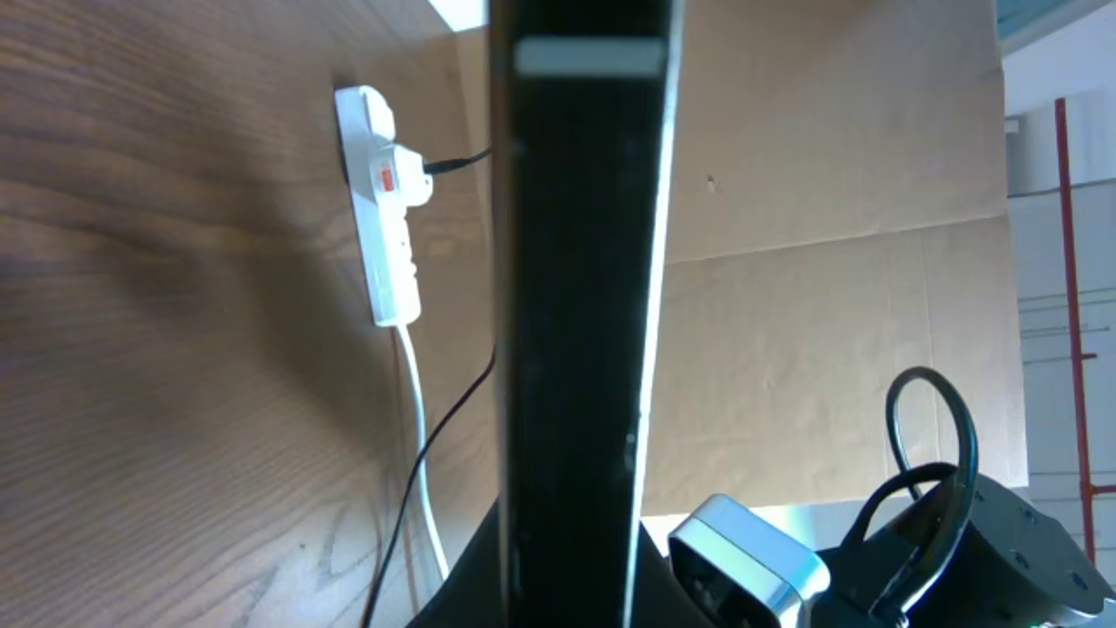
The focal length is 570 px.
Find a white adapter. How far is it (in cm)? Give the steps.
Position in the image: (389, 180)
Edges: (374, 90), (414, 320)
Size in the image = sqrt((414 - 374)^2 + (320 - 90)^2) = 233 px
Real size: about 21.3 cm
Distance from the camera = focal length * real size / size in the image = 570 * 21.3 / 233 = 52.1 cm
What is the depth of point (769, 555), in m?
0.158
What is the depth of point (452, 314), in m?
0.737
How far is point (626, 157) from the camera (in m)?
0.043
